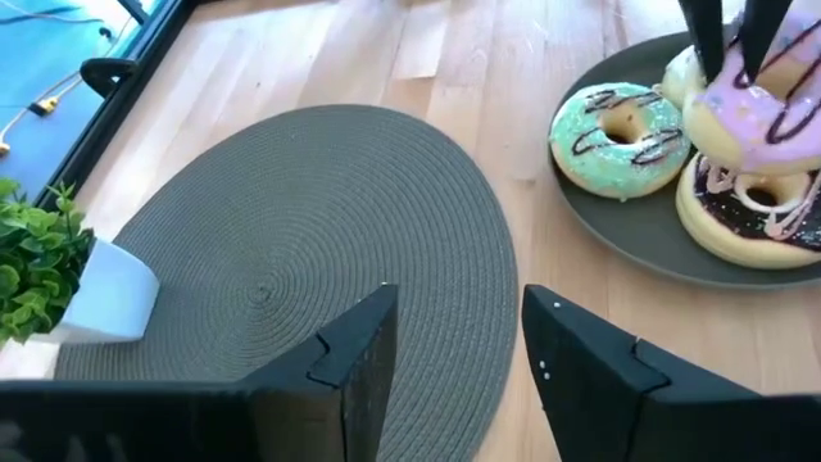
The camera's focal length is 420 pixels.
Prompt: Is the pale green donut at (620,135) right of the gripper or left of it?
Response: Right for the pale green donut at (620,135).

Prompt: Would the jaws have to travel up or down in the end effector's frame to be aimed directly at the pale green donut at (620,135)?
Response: Shift up.

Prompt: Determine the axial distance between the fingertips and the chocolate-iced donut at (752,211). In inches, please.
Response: The chocolate-iced donut at (752,211) is 4.5 inches ahead.

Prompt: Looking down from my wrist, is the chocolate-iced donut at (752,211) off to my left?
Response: no

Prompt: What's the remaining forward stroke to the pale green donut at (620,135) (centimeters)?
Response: That'd be 18.2 centimeters.

